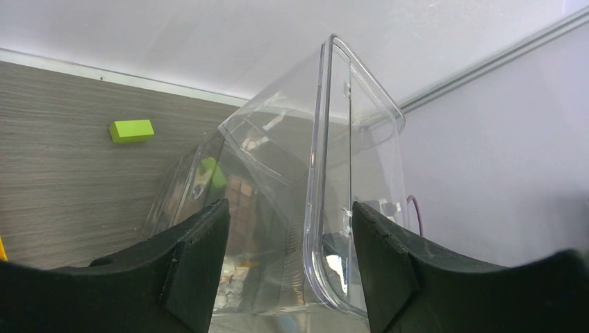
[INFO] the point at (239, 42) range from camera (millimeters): 493
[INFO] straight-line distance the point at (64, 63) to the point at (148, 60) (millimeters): 109
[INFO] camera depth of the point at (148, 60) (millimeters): 468
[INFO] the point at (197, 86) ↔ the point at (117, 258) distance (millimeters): 543
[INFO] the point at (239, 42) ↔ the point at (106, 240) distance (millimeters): 353
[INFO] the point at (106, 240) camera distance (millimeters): 372
